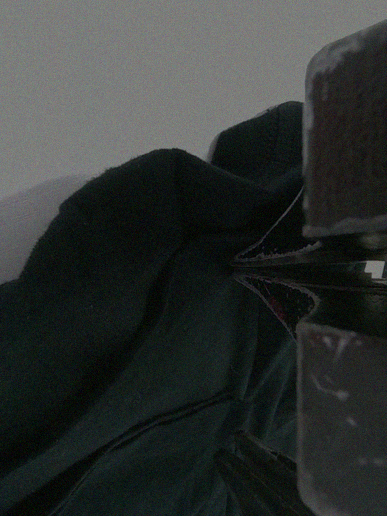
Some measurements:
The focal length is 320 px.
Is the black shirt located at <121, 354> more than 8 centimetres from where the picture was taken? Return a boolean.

true

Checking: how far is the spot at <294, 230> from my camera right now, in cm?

Roughly 7.9 centimetres.

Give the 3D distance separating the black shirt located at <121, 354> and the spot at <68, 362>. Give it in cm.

approx 2.0 centimetres

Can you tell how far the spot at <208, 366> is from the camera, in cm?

About 15.6 centimetres.

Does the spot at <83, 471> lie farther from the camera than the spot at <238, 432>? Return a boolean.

false

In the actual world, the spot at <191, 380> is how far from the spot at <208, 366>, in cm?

Close to 1.1 centimetres.

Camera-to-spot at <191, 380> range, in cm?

The spot at <191, 380> sits about 15.1 centimetres away.

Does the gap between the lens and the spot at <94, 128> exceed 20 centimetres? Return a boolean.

false

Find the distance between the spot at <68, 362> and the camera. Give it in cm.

Depth: 10.6 centimetres.

